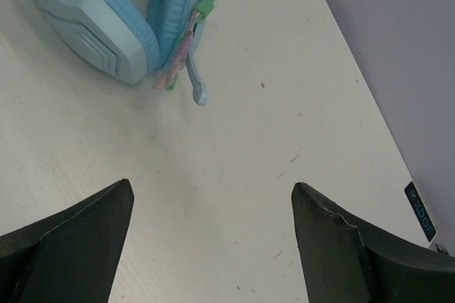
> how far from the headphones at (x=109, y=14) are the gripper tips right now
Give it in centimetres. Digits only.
22.2
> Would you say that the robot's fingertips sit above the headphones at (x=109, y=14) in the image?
no
